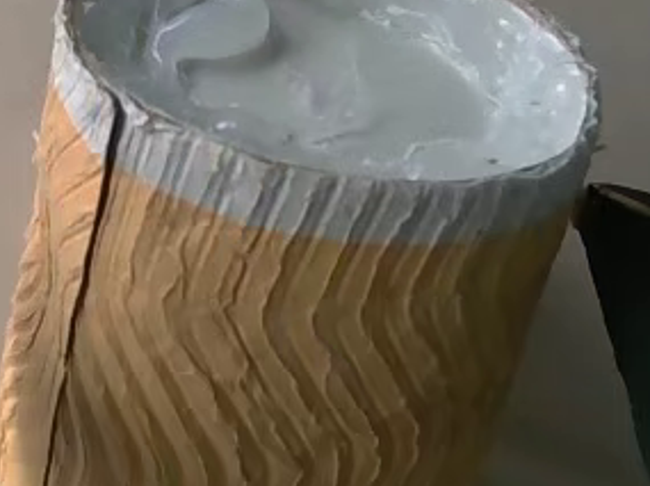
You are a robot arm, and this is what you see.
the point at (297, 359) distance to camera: 7.8 centimeters
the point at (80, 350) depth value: 8.3 centimeters
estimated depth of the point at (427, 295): 7.8 centimeters
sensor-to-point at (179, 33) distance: 8.7 centimeters
